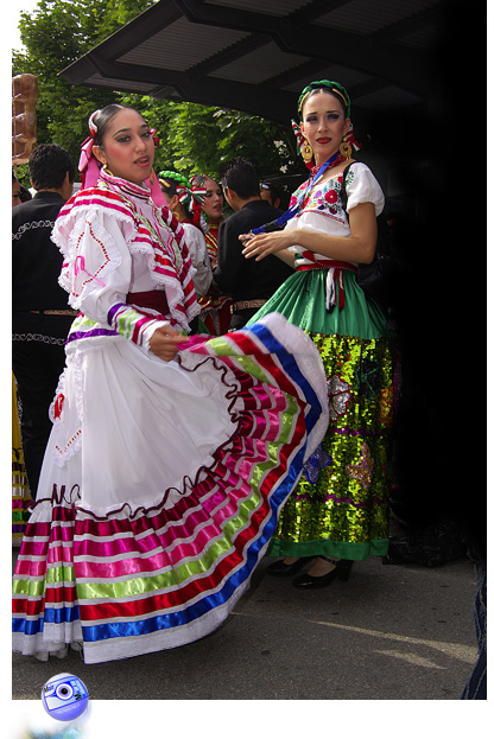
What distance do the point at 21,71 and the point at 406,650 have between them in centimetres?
305

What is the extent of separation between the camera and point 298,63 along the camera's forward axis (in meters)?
4.22

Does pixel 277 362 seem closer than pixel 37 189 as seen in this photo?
Yes

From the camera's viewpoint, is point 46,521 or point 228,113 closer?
point 46,521

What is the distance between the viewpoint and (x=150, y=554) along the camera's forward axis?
2412 mm

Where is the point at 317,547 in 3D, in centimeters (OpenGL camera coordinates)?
(28, -71, -301)

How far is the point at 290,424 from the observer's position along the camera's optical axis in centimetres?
260

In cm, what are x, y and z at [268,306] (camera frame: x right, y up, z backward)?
(9, 27, -319)

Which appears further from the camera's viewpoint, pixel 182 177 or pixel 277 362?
pixel 182 177

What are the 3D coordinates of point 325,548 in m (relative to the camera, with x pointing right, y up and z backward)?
(0.31, -0.71, -3.00)

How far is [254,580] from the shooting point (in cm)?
320

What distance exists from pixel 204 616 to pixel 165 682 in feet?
0.75

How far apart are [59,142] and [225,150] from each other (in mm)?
1507

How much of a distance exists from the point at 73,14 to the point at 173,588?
3090 mm

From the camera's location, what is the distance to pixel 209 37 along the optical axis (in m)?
3.90

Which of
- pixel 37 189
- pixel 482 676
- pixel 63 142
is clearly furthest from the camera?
pixel 63 142

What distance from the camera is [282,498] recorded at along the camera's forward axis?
2.56 m

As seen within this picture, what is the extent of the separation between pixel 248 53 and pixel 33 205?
148 cm

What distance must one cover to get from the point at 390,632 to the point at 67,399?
4.60ft

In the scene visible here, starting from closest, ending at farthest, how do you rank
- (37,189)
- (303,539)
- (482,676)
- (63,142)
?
1. (482,676)
2. (303,539)
3. (37,189)
4. (63,142)

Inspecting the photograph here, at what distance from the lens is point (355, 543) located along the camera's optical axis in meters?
2.97

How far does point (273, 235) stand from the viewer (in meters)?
2.81

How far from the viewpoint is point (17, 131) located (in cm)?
336
